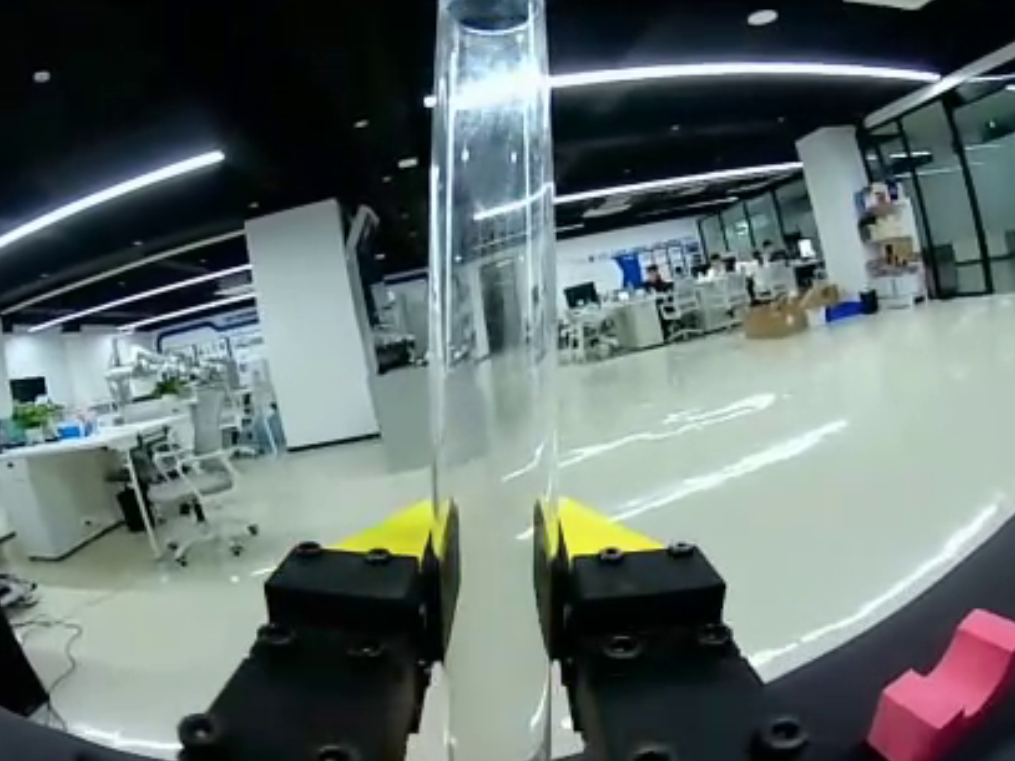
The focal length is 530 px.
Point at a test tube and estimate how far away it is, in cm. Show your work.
Pixel: (490, 293)
Endpoints: (435, 444), (555, 441)
Apparent size = √((555 − 435)² + (444 − 441)²) = 120 px
True size ≈ 2.1 cm
Distance from the camera = focal length × true size / apparent size = 530 × 2.1 / 120 = 9.3 cm
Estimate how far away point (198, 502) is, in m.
2.484
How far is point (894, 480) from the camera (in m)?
1.749
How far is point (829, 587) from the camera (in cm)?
126.3
